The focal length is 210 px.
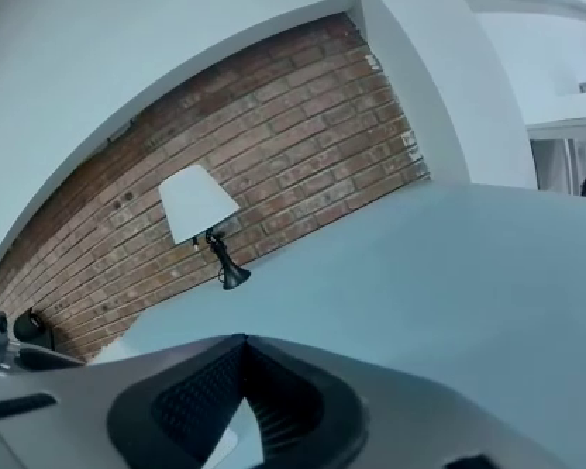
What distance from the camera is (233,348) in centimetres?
9.0

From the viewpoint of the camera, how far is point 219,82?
1.980ft

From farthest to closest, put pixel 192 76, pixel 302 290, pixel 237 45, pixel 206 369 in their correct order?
pixel 192 76
pixel 237 45
pixel 302 290
pixel 206 369

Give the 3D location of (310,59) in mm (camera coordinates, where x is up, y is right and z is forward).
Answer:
(601, 85, 625)

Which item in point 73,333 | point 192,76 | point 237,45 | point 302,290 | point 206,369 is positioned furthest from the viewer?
point 73,333

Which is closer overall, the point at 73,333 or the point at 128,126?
the point at 128,126

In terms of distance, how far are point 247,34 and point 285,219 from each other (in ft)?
1.993

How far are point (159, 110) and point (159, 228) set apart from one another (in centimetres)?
43.9

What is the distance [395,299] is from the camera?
0.305 m

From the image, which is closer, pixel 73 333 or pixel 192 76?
pixel 192 76

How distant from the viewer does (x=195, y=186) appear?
497 millimetres

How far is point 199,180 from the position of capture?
19.91 inches

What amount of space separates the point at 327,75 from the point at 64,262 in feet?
4.582

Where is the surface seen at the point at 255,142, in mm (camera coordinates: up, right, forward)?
(307, -117, 669)

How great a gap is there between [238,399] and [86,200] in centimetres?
99.5

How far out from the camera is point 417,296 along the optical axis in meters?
0.287

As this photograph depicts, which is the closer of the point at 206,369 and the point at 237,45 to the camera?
the point at 206,369

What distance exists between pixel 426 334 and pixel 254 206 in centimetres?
60.7

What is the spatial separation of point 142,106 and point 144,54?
0.171 m

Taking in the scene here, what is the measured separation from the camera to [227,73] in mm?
601

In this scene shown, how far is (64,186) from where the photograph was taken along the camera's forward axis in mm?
584

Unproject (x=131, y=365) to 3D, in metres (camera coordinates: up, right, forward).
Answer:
(-0.052, -0.059, 0.059)

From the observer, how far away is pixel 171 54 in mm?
443
